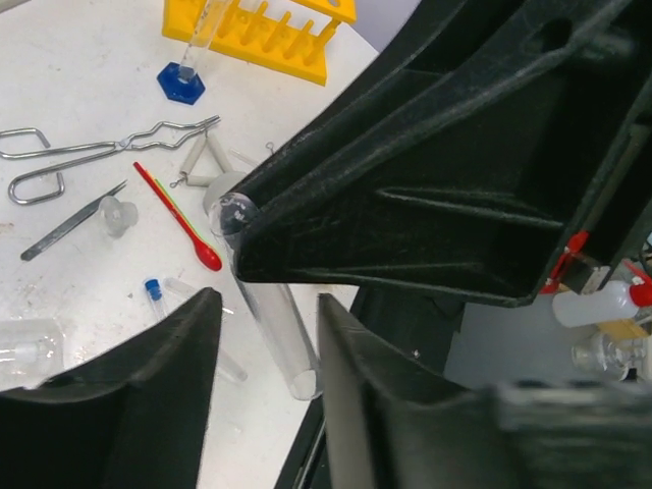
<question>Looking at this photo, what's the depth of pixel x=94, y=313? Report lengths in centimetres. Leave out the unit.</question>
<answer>38.7</answer>
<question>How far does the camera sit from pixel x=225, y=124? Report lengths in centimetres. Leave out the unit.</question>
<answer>53.6</answer>
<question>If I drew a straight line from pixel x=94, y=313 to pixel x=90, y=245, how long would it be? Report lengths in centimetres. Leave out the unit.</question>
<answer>6.7</answer>
